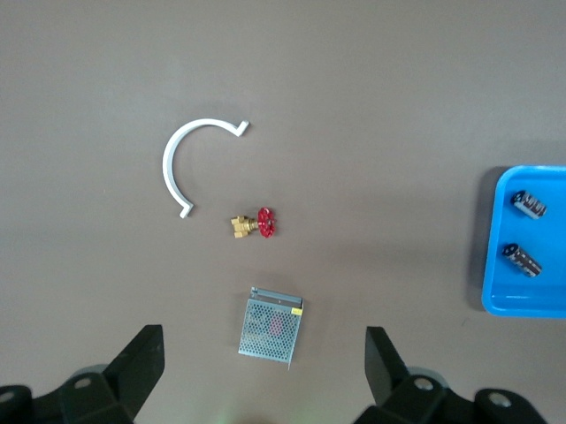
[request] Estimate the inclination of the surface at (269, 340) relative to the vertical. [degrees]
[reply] about 88°
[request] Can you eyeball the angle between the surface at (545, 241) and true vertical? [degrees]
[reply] about 90°
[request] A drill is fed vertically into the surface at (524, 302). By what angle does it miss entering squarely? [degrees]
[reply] about 54°
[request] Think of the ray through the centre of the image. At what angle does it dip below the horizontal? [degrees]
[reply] about 80°
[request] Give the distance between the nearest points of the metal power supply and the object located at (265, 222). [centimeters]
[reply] about 10.1 centimetres
